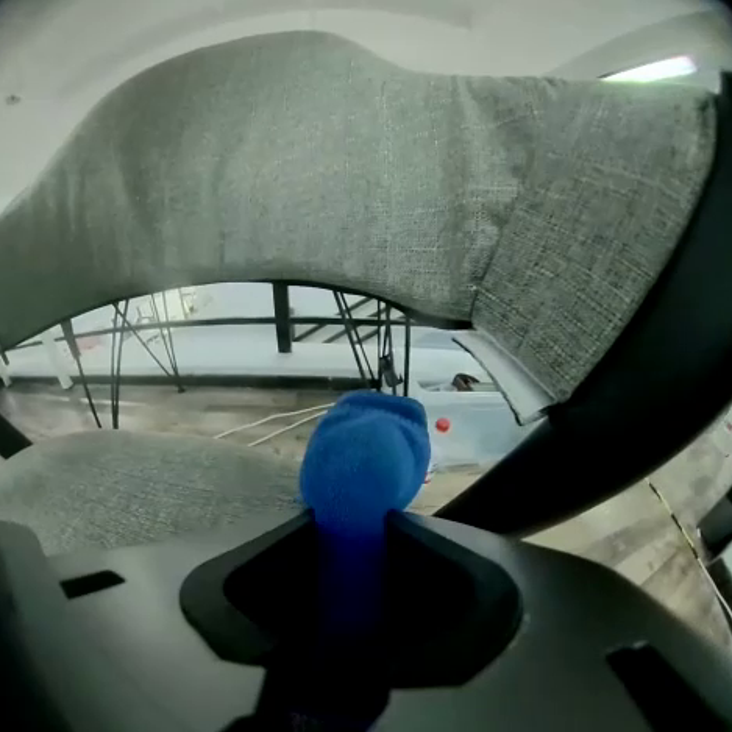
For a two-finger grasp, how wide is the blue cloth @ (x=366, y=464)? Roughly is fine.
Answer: 6 cm
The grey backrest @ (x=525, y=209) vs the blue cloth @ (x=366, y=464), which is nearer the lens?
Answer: The grey backrest
